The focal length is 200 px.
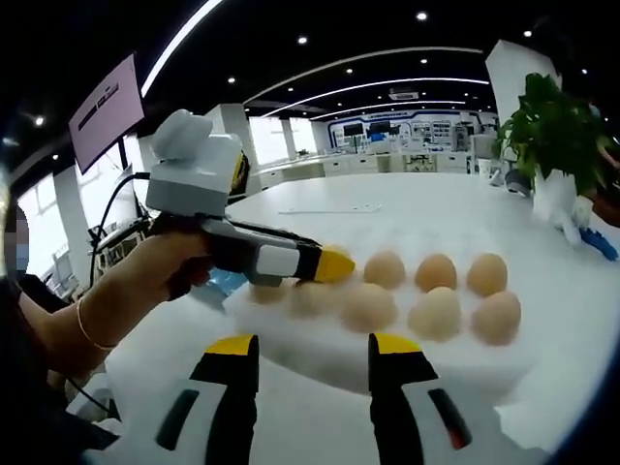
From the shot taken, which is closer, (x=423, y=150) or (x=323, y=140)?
(x=423, y=150)

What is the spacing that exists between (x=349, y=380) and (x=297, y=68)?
4612mm

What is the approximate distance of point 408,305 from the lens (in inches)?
5.84

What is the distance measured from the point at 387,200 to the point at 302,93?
5594 millimetres

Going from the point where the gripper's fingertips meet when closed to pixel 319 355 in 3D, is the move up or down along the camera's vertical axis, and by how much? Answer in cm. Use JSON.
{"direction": "down", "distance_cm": 3.3}

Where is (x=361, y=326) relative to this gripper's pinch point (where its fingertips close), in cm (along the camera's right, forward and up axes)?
(2.4, 1.0, -0.8)

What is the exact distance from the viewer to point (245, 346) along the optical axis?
9.0cm

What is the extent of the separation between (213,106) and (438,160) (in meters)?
4.704

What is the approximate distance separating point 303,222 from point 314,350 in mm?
372

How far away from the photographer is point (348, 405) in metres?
0.111

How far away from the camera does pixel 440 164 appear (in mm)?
2093

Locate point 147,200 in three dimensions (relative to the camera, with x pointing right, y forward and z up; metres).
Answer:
(-0.119, 0.109, 0.029)

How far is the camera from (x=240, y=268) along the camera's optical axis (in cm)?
13.5

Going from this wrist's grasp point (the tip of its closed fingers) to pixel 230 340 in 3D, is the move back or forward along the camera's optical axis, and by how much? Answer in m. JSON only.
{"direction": "back", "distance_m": 0.034}

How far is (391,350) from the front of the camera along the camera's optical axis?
3.30 inches

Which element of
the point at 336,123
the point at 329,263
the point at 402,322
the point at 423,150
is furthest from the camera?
the point at 336,123

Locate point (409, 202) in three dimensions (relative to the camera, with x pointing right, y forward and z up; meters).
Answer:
(0.250, 0.485, 0.098)

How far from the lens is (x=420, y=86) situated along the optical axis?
4.088 meters

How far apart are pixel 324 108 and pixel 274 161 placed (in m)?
2.454

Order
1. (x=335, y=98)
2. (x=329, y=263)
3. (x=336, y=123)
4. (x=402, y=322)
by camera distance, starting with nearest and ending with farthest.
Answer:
(x=402, y=322) < (x=329, y=263) < (x=335, y=98) < (x=336, y=123)

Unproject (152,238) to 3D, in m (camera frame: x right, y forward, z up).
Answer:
(-0.113, 0.111, 0.001)

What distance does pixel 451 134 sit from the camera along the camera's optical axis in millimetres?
2334

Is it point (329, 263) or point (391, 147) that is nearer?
point (329, 263)

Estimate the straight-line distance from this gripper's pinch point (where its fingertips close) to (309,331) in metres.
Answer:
0.030

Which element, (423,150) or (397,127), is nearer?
(423,150)

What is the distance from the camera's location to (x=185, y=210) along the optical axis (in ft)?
0.389

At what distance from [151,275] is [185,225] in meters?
0.045
